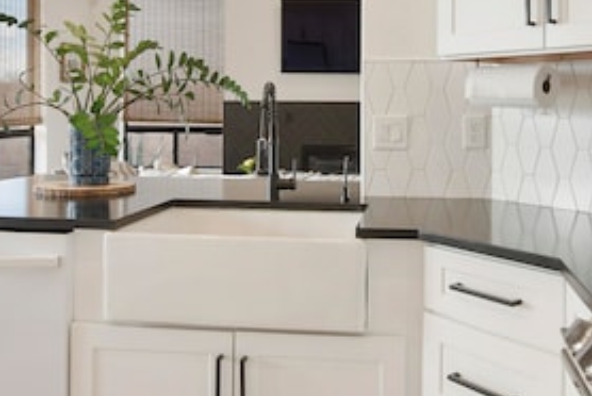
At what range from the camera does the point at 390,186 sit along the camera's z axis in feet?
8.07

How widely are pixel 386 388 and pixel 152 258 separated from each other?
690 mm

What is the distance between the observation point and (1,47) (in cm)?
601

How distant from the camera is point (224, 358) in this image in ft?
6.53

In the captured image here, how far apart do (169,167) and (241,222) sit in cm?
402

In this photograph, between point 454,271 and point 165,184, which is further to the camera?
point 165,184

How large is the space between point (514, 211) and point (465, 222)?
260mm

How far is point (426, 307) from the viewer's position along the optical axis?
6.15 ft

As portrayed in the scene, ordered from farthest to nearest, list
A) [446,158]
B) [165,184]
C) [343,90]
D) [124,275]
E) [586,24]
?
[343,90] > [165,184] > [446,158] > [124,275] > [586,24]

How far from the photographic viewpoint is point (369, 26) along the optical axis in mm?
2437

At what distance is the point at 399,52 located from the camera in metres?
2.42

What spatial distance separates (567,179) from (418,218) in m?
0.51

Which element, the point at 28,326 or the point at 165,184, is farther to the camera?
the point at 165,184

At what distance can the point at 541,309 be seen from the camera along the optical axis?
1.54 metres

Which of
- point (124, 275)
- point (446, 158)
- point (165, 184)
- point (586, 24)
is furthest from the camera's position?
point (165, 184)

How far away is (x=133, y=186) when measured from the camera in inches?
106

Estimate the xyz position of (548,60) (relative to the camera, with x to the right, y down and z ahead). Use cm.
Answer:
(76, -41, 211)

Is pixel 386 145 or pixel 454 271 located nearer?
pixel 454 271

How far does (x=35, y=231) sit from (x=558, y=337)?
136 cm

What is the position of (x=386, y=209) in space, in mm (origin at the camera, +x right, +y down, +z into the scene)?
(276, 31, 2208)

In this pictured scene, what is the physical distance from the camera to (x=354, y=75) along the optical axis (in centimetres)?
668

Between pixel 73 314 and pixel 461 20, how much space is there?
1328 mm

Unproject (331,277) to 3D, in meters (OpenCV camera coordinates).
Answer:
(0.09, 0.20, 1.90)
